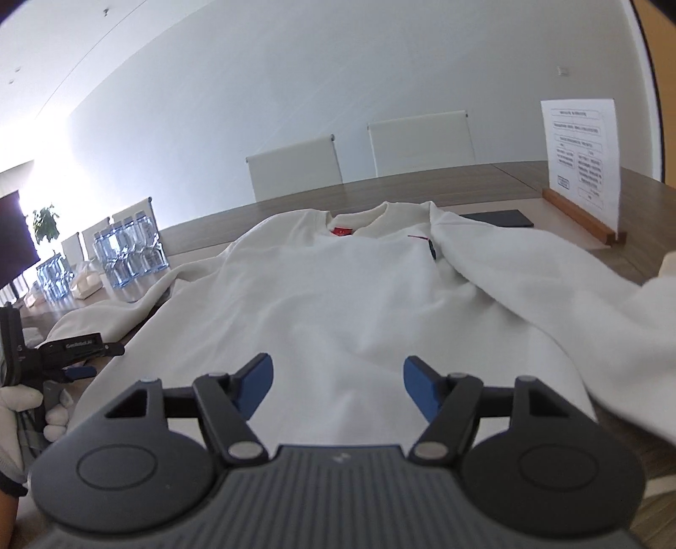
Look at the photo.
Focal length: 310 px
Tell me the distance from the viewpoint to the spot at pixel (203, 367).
~32.9 cm
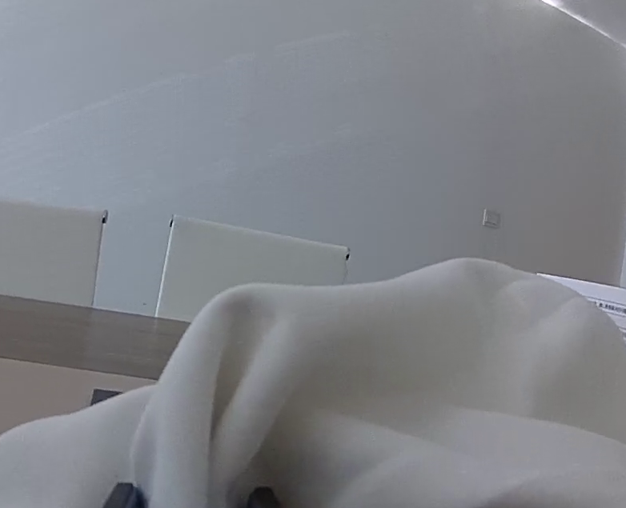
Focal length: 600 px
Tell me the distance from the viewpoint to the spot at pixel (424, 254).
~279.2 cm
